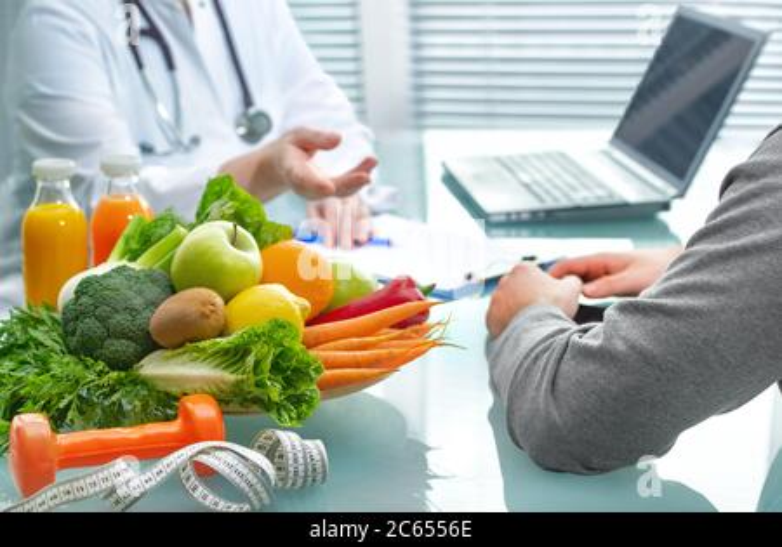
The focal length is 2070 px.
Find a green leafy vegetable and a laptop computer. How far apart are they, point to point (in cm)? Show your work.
Green leafy vegetable: pixel (244, 372), depth ≈ 176.9 cm
Laptop computer: pixel (635, 144), depth ≈ 273.3 cm
Difference across the image ≈ 51.6 cm
Depth difference = 273.3 − 176.9 = 96.4 cm
Straight-line distance = √(difference across the image² + depth difference²) = √(51.6² + 96.4²) = 109.3 cm
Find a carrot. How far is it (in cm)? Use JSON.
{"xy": [364, 323], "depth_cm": 189.4}
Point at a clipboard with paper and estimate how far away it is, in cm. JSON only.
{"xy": [456, 254], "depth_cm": 229.8}
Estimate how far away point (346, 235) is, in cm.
237.2
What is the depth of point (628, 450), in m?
1.767
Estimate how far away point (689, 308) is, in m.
1.722
